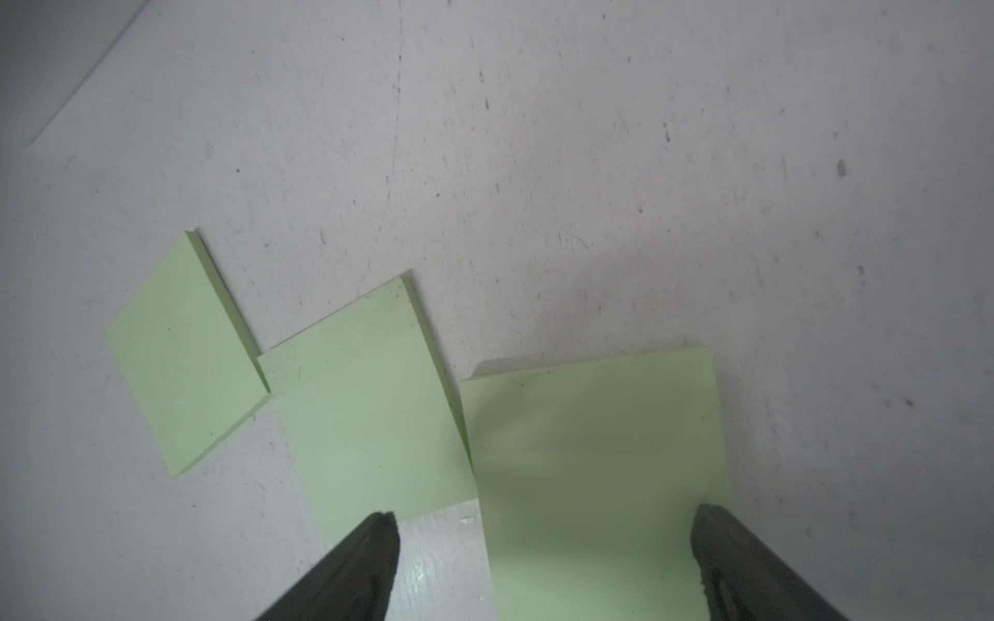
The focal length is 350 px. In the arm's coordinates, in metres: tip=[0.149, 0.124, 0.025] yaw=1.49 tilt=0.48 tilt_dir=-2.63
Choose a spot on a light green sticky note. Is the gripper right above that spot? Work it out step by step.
Light green sticky note: pixel (598, 445)
Where the gripper would land: (538, 499)
Offset right in the picture ~ 0.017 m
Offset up in the picture ~ 0.017 m
Picture right, in the arm's axes = (cos(yaw), sin(yaw)) = (cos(1.49), sin(1.49)) = (0.081, 0.997)
Picture up, in the arm's axes = (-sin(yaw), cos(yaw)) = (-0.997, 0.081)
Move = offset right * picture right + offset up * picture up = 0.017 * (0.081, 0.997) + 0.017 * (-0.997, 0.081) = (-0.016, 0.018) m
Goal = tip + move = (0.149, 0.124) + (-0.016, 0.018) = (0.133, 0.142) m
Length of the move = sqrt((-0.016)**2 + 0.018**2) = 0.024 m
Lined up (within 0.02 m)? 0.024 >= 0.02, so no
